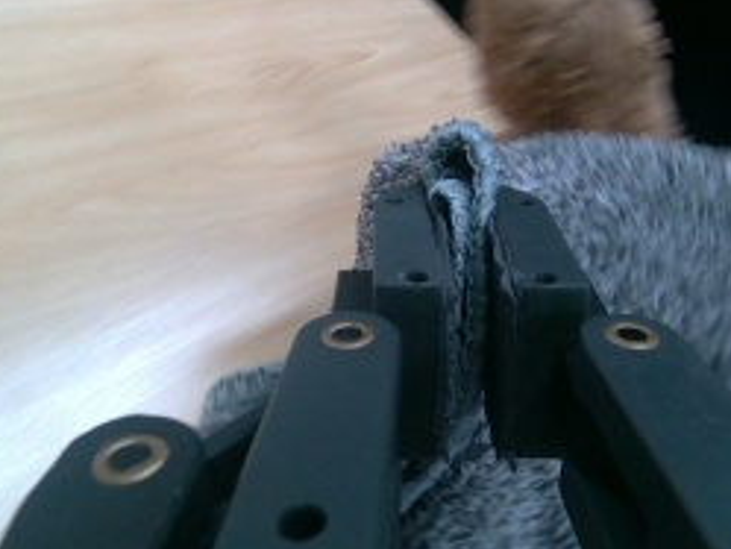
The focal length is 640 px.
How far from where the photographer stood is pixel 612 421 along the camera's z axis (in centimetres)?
6.5

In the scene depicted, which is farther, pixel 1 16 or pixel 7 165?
pixel 1 16

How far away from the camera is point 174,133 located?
31.3cm

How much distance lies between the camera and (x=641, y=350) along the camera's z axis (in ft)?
0.234

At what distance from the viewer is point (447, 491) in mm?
103

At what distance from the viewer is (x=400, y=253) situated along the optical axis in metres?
0.090

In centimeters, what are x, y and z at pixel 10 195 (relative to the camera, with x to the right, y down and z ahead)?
(-13.3, -3.0, 24.9)

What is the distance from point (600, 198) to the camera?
0.130m

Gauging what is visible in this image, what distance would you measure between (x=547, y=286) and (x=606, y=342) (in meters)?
0.010

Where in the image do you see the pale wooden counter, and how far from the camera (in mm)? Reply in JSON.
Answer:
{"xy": [13, 192], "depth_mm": 251}

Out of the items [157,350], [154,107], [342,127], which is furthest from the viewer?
[342,127]

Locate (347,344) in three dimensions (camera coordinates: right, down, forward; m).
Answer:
(-0.002, 0.008, 0.075)

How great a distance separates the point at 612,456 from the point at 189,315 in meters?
0.211

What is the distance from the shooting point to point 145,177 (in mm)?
288

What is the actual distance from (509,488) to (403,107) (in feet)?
1.215

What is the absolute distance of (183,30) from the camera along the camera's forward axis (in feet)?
1.191

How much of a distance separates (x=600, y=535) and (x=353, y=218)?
28.3 cm
